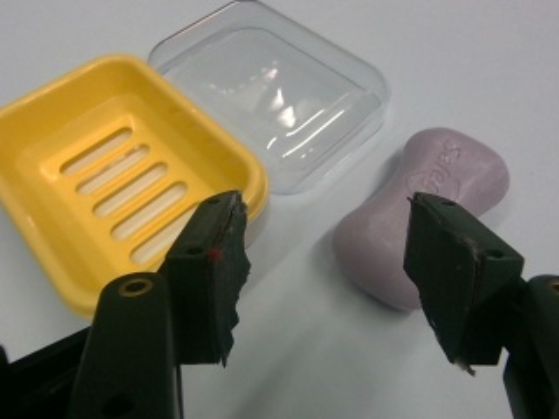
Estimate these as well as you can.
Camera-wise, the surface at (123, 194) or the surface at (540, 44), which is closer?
the surface at (123, 194)
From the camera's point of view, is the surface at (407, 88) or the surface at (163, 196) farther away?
the surface at (407, 88)
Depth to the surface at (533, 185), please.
7.6 inches
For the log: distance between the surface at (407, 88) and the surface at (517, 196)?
3.6 inches
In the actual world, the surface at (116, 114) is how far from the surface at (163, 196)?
2.4 inches
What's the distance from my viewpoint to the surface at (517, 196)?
7.5 inches
